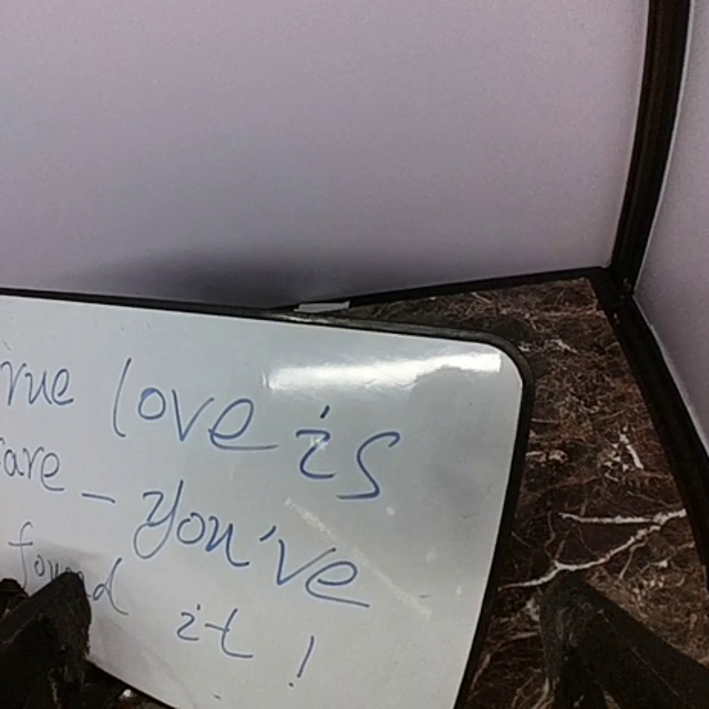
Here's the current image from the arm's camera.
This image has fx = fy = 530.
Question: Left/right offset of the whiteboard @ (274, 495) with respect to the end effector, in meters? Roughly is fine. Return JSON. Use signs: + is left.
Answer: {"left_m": 0.02}

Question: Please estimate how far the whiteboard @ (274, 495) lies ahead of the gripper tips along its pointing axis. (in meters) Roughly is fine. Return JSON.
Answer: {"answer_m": 0.14}

